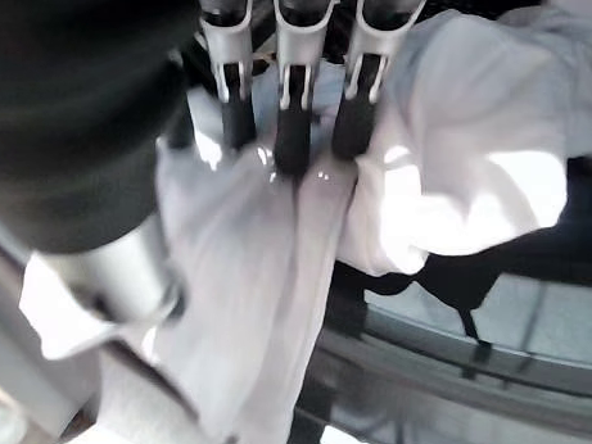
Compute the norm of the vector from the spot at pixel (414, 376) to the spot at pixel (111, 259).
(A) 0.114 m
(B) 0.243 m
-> (A)
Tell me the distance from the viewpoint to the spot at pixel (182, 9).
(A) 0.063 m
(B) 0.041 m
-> (A)
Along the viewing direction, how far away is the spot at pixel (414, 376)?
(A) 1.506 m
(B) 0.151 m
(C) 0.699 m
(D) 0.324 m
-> (B)
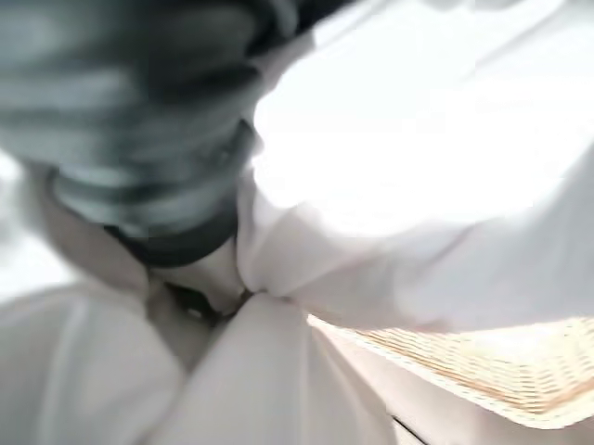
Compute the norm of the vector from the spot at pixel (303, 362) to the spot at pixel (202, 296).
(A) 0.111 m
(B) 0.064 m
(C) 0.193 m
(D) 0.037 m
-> (D)
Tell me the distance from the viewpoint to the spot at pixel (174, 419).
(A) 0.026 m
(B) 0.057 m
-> (B)
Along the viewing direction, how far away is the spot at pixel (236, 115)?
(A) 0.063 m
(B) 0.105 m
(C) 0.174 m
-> (A)
